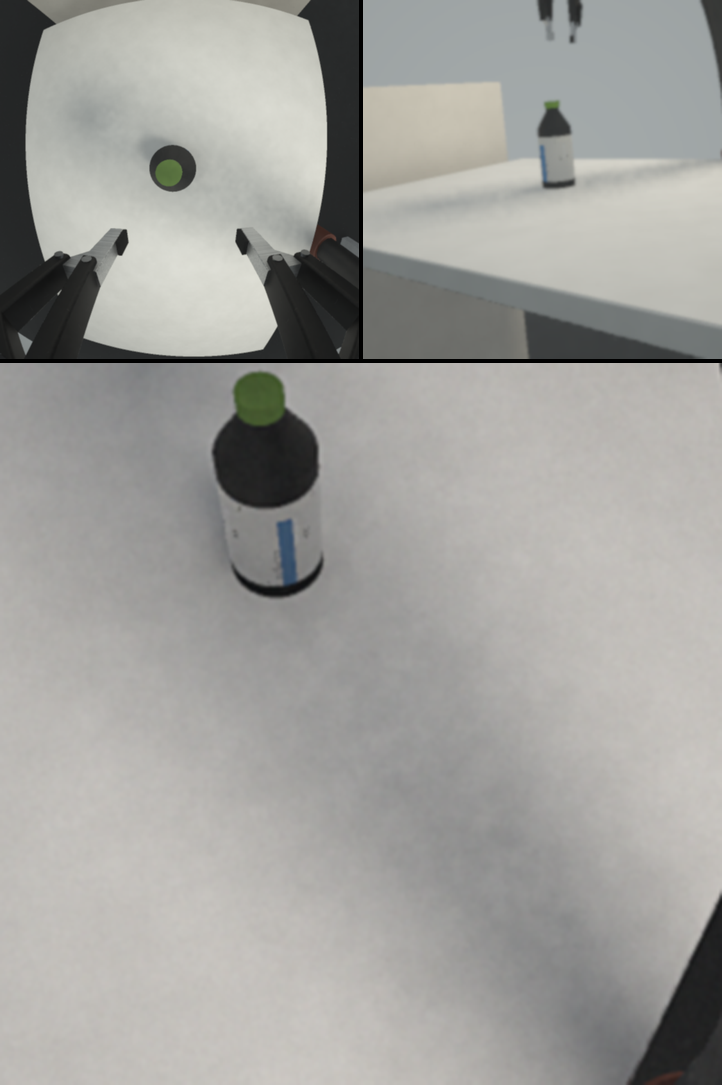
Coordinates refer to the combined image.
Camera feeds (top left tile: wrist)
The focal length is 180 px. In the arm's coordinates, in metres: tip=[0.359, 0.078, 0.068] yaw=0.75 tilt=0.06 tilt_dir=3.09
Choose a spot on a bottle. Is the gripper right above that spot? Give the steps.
Bottle: at (172, 169)
Going straight down, the gripper lands at: (186, 185)
Gap right in the picture ≈ -0.015 m
Gap up in the picture ≈ 0.028 m
Picture right, in the arm's axes = (cos(yaw), sin(yaw)) = (cos(0.75), sin(0.75)) = (0.732, 0.682)
Picture up, in the arm's axes = (-sin(yaw), cos(yaw)) = (-0.682, 0.732)
Move = gap right * picture right + gap up * picture up = -0.015 * (0.732, 0.682) + 0.028 * (-0.682, 0.732) = (-0.030, 0.010) m
Target = tip + move = (0.359, 0.078) + (-0.030, 0.010) = (0.329, 0.088) m
Distance to move = sqrt((-0.030)^2 + 0.010^2) = 0.032 m
Lined up (within 0.02 m)? 0.032 >= 0.02, so no
